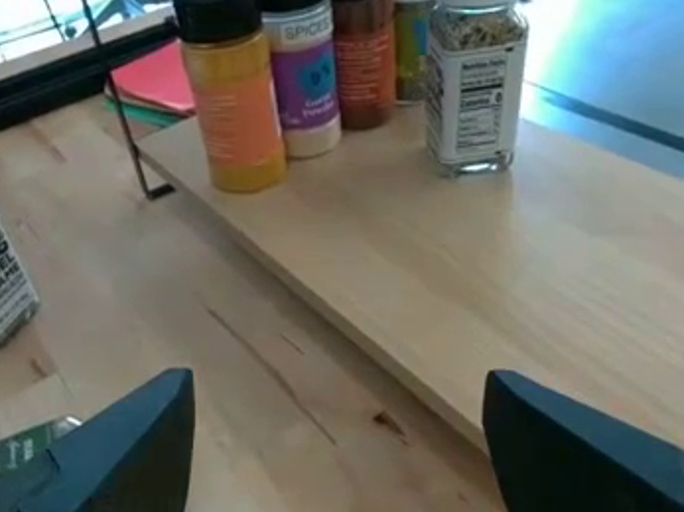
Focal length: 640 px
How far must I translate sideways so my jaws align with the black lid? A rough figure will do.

0.04 m to the left.

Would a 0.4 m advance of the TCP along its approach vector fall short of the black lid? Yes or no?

No.

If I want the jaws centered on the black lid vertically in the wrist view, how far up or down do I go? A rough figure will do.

0.07 m up.

